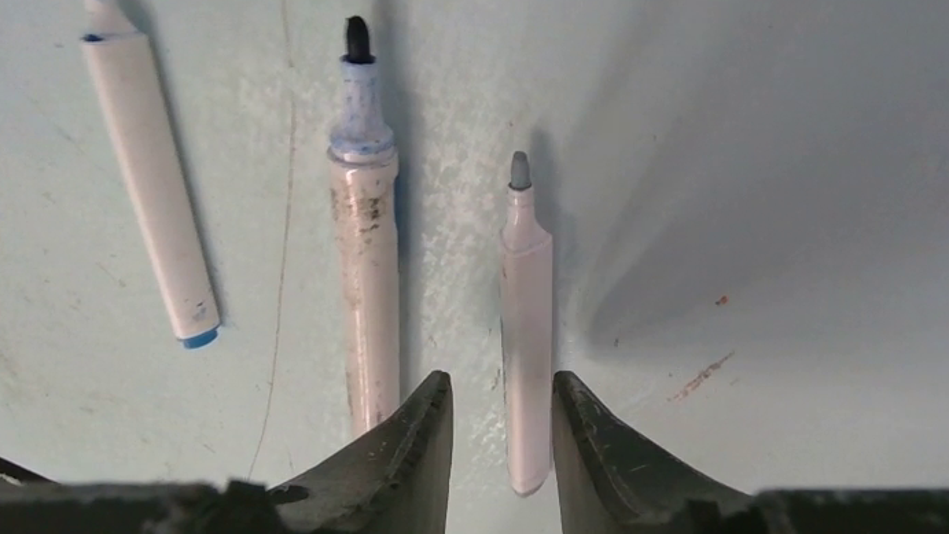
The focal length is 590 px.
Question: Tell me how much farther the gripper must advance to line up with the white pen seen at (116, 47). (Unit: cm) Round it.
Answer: 4 cm

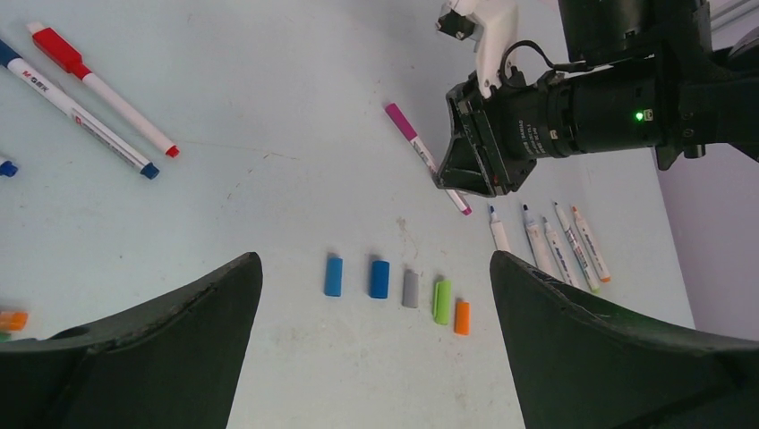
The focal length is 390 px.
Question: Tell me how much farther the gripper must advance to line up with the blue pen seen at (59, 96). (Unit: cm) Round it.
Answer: 13 cm

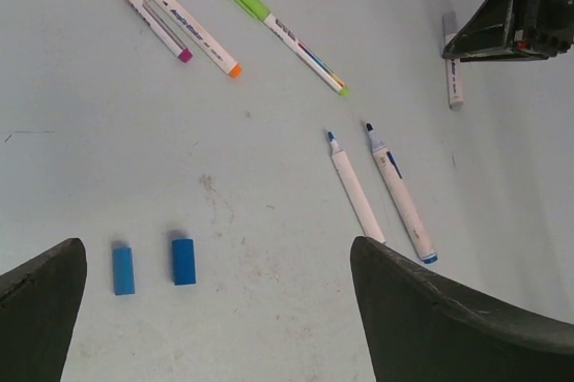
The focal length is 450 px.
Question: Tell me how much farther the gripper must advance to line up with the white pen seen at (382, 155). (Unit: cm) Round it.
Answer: 21 cm

